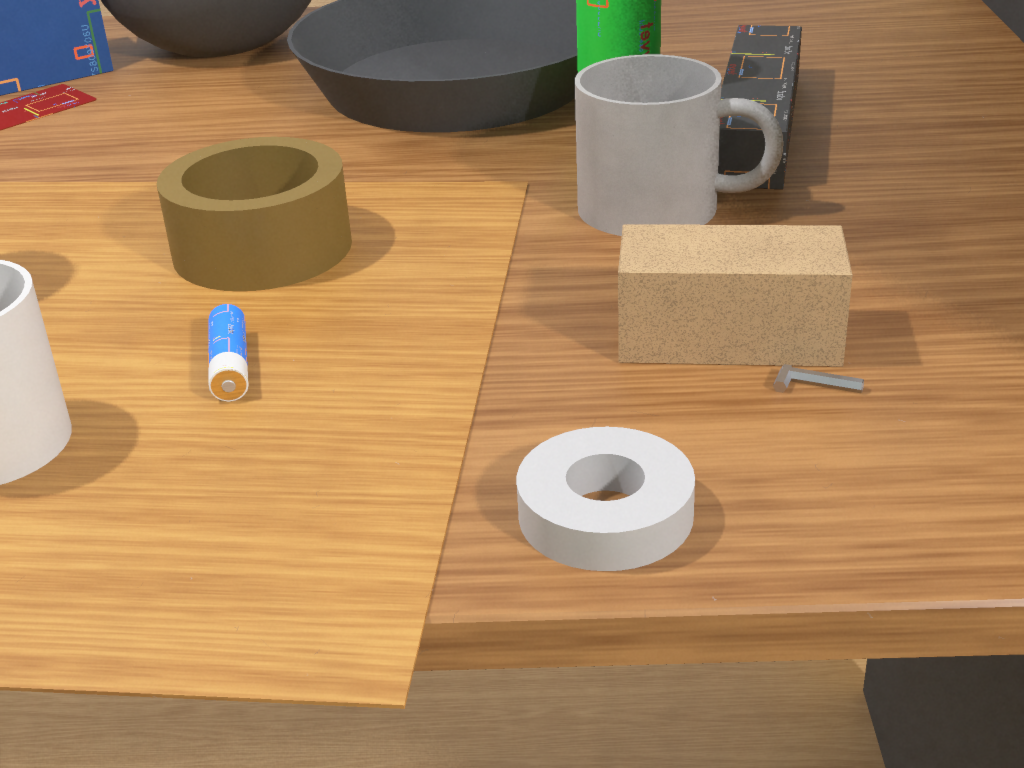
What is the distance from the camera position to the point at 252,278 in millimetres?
720

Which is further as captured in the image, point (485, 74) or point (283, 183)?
point (485, 74)

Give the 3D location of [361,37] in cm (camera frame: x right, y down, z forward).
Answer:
(-11.8, -27.1, 104.1)

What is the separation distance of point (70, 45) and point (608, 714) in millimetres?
1005

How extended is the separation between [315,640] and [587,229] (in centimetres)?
35.8

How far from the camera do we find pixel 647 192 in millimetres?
745

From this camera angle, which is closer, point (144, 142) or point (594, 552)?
point (594, 552)

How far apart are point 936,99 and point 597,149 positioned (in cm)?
30.9

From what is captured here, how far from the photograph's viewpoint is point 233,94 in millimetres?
996

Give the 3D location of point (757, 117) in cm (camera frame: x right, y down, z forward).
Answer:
(13.7, -14.8, 74.0)

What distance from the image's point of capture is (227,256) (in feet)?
2.341

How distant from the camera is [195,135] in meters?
0.929

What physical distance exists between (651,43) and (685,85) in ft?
0.194

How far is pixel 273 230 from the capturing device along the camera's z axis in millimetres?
708

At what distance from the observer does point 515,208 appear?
2.617 ft

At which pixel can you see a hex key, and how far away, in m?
(816, 379), 0.618 m

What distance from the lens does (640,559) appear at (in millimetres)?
516

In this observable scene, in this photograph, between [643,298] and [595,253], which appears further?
[595,253]
